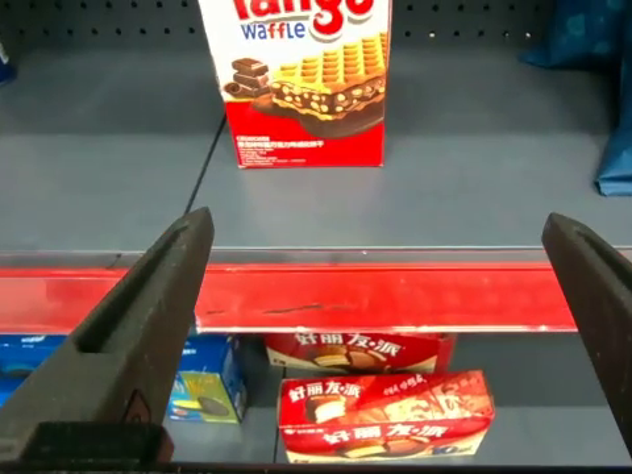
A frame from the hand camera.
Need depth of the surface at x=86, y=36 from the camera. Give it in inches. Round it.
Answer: 18
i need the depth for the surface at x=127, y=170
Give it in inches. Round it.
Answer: 12
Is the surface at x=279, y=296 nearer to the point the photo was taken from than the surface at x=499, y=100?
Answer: yes
